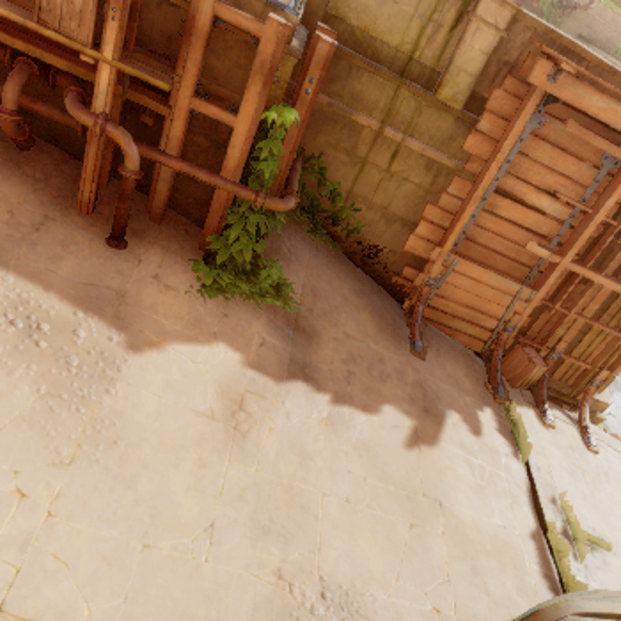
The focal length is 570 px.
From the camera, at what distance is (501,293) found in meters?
10.1

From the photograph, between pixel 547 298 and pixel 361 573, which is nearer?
pixel 361 573

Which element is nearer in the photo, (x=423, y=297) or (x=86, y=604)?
(x=86, y=604)

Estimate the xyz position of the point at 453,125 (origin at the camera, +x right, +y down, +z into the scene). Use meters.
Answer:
(2.26, -2.80, 9.13)

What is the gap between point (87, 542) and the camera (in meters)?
4.74

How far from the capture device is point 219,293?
767 centimetres

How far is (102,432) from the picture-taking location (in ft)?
18.3

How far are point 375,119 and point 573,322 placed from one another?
17.7ft

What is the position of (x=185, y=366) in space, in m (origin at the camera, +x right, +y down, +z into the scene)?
(-1.41, 0.69, 6.66)

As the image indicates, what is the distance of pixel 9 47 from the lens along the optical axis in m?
7.04

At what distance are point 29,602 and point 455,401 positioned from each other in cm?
656

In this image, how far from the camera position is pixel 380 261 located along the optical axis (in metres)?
10.4

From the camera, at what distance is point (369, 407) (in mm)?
7828

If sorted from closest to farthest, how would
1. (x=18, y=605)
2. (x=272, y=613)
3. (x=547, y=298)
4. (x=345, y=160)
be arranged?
(x=18, y=605) → (x=272, y=613) → (x=345, y=160) → (x=547, y=298)

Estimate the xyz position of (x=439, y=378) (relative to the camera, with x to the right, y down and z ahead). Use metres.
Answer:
(2.16, 1.17, 9.21)

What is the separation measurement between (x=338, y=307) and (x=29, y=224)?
4254 millimetres

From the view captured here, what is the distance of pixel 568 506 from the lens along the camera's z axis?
8235 mm

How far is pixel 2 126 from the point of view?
22.7 ft

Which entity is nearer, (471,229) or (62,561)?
(62,561)

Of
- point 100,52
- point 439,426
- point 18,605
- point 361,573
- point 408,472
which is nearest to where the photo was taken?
point 18,605

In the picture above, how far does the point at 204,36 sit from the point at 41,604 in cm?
573

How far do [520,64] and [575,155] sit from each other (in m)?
1.62

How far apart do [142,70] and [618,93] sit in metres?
6.23
